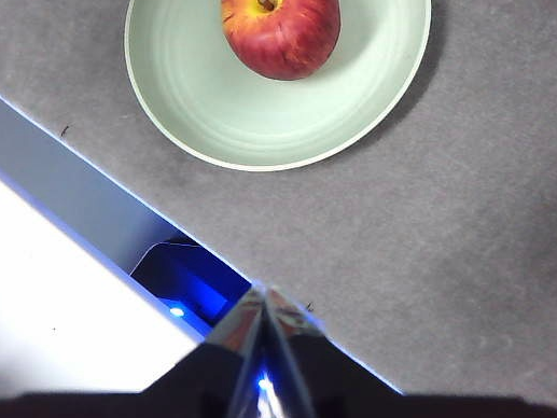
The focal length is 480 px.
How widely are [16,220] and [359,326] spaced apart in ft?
0.836

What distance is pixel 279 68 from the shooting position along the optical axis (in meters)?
0.285

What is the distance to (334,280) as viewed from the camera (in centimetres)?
30.8

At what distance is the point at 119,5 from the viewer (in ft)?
1.202

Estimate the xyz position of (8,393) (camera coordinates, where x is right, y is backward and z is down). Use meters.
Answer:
(-0.189, -0.336, 0.129)

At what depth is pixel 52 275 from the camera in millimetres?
340

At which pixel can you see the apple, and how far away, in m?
(279,14), 0.265 m

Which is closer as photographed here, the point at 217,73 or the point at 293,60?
the point at 293,60

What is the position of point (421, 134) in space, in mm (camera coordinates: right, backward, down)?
(91, -311, -48)

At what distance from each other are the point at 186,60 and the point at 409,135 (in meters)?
0.162

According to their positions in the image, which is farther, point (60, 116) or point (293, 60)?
point (60, 116)

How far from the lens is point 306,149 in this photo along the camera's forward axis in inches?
12.23

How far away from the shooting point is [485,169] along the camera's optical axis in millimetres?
300

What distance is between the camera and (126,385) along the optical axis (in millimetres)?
319

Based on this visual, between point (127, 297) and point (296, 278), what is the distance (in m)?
0.116

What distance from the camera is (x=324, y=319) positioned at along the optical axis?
1.002ft

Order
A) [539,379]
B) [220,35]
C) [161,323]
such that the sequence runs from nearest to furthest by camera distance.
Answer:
[539,379], [161,323], [220,35]

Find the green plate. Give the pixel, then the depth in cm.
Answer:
(212, 99), 33.4 cm

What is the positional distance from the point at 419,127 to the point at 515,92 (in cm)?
6.0
